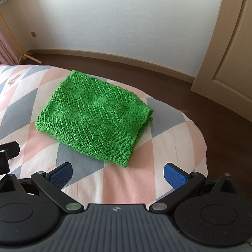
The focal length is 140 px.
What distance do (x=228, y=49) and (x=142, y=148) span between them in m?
0.93

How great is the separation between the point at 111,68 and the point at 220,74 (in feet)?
3.23

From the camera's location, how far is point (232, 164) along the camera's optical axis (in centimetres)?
87.0

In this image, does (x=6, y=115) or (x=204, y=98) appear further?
(x=204, y=98)

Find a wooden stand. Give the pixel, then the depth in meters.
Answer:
[21, 50], 1.287 meters

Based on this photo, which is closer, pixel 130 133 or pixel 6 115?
pixel 130 133

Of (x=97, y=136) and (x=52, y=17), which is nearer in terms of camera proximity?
(x=97, y=136)

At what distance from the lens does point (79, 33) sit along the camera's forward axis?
46.58 inches

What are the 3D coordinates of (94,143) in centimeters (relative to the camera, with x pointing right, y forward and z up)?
(-6.9, 31.1, -3.9)

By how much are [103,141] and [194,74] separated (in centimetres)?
117.2

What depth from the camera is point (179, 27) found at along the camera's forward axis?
2.729 ft

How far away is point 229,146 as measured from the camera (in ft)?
3.07

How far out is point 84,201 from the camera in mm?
287

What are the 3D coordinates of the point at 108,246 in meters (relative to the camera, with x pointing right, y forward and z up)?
(-0.005, 0.035, -0.039)

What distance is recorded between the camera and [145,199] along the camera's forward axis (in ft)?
0.93

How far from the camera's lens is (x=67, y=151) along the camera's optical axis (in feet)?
1.12

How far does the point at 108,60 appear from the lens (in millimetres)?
1372

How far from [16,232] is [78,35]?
157.4cm
